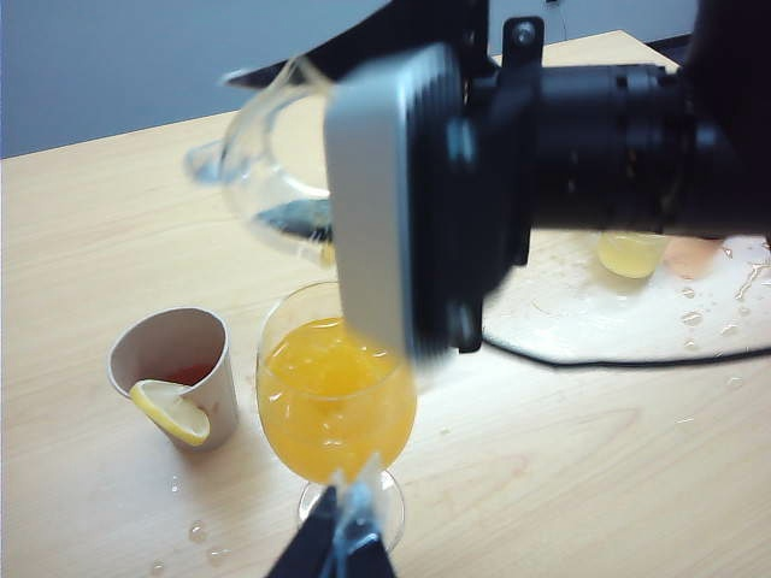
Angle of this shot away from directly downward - 42 degrees
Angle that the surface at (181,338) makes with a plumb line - 6 degrees
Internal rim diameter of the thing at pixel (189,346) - 2.7 inches
